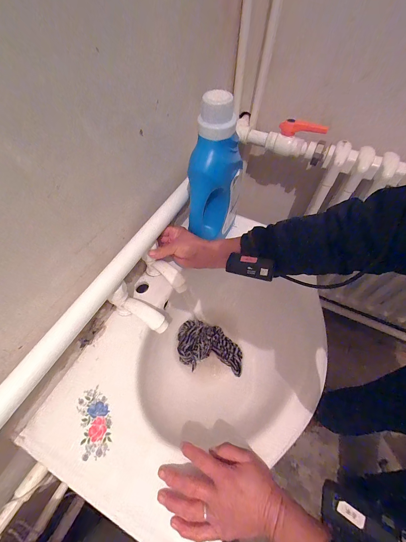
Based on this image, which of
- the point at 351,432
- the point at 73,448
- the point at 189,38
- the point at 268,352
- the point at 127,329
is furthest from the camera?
the point at 351,432

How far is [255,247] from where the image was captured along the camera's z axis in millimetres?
384

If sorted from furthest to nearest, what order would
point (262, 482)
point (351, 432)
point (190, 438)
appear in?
point (351, 432) → point (190, 438) → point (262, 482)

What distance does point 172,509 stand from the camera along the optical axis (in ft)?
0.961

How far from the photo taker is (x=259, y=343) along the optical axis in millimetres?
504

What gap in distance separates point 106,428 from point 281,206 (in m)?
0.776

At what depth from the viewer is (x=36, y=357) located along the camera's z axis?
31.6cm

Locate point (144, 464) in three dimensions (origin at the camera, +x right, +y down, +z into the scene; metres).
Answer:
(-0.082, 0.272, 0.331)

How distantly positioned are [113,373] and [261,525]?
28.1 cm

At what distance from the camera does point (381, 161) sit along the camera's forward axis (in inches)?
19.92

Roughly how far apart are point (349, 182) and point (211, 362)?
0.512m

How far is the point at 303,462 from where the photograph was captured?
0.911 m

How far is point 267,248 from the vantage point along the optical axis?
1.239 feet

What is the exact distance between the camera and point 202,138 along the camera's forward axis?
35.8 centimetres

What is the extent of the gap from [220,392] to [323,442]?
31.33 inches

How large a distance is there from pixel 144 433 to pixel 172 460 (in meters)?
0.055

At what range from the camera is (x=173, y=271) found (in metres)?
0.425

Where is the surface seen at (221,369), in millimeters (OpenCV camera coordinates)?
(38, 208, 493)

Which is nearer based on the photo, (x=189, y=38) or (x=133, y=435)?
(x=133, y=435)

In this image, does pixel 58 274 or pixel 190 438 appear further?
pixel 190 438

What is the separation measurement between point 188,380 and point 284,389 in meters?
0.183

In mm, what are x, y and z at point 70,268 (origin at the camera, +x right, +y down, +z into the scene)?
(-197, -4, 348)

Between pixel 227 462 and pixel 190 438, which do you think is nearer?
pixel 227 462
